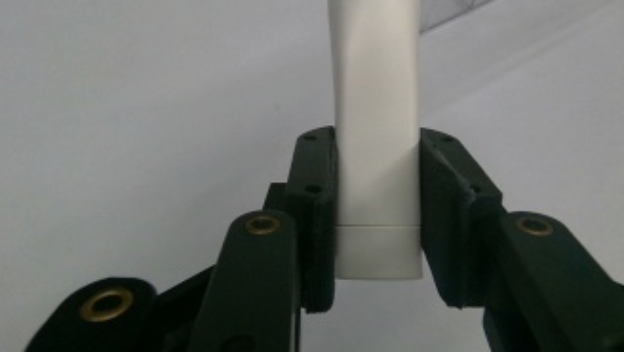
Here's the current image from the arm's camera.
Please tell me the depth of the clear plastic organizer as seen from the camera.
I can't spot any clear plastic organizer.
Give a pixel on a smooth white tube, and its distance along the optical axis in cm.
375,122, 8.2 cm
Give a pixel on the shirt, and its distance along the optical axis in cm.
This photo doesn't show any shirt.
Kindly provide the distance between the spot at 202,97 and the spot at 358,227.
Somewhere around 12.5 cm.
